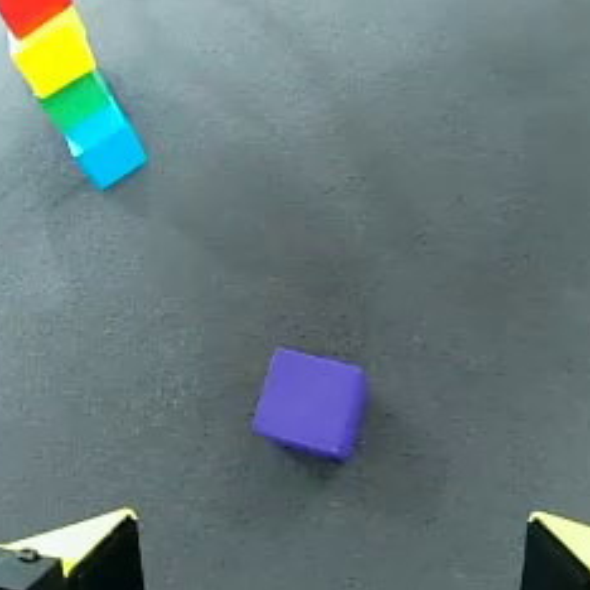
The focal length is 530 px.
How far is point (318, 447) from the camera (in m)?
0.168
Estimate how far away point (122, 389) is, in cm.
21.3
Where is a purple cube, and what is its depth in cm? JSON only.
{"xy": [313, 397], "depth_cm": 17.4}
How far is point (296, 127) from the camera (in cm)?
25.2
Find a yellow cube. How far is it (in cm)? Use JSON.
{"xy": [49, 56], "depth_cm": 18.5}
